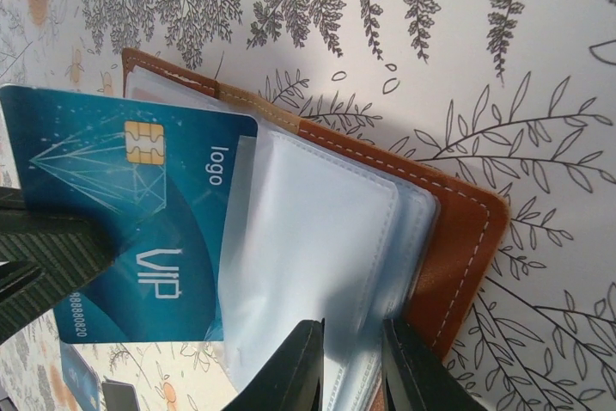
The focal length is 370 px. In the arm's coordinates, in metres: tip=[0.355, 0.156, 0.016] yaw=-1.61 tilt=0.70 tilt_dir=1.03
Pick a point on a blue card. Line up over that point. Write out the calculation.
Blue card: at (125, 162)
Spot straight below the gripper: (358, 338)
Offset right in the image ≈ -0.051 m
Offset up in the image ≈ 0.046 m
Image right, in the arm's axes = (cos(yaw), sin(yaw)) = (cos(-1.61), sin(-1.61)) = (-0.039, -0.999)
Image up, in the arm's axes = (-sin(yaw), cos(yaw)) = (0.999, -0.039)
Move = offset right × image right + offset up × image up = -0.051 × (-0.039, -0.999) + 0.046 × (0.999, -0.039) = (0.048, 0.049) m
Goal = tip + move = (0.355, 0.156) + (0.048, 0.049) = (0.403, 0.205) m
Length of the move = √(0.048² + 0.049²) = 0.069 m
Lined up before moving (within 0.02 m)? 0.069 ≥ 0.02, so no
